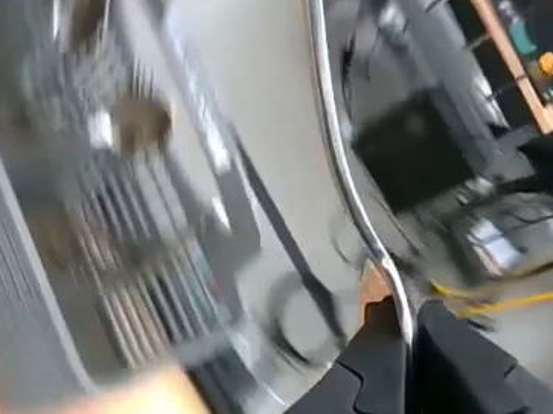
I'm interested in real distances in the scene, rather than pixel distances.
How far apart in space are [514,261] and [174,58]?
267.8 cm

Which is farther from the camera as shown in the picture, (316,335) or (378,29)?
(378,29)

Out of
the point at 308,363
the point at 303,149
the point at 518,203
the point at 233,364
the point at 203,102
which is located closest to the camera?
the point at 203,102

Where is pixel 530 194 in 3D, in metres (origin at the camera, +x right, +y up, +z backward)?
(1.351, 0.073, -2.436)

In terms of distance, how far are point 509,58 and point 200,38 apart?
1341 mm

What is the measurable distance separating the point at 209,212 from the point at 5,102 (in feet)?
0.421

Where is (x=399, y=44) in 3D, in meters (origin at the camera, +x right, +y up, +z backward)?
(0.673, 0.881, -2.631)

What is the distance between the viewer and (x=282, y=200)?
194.0 cm

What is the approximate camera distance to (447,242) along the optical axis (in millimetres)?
2671

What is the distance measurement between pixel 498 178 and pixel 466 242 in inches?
15.65

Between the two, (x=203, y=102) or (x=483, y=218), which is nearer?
(x=203, y=102)

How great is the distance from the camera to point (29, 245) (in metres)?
0.280

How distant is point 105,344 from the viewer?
285mm

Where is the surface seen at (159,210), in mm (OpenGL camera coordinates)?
(-73, -3, -333)

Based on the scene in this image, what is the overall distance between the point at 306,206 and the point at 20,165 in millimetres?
1736

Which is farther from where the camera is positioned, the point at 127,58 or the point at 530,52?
the point at 530,52

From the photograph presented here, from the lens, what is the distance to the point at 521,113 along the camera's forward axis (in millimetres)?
2265

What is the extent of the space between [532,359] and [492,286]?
1.983 feet

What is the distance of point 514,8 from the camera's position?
7.972 ft

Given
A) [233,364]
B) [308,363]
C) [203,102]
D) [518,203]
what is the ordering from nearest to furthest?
[203,102] < [233,364] < [308,363] < [518,203]

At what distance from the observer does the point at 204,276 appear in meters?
0.302

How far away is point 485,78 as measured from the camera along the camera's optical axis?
7.881 feet

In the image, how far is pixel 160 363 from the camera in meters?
0.289
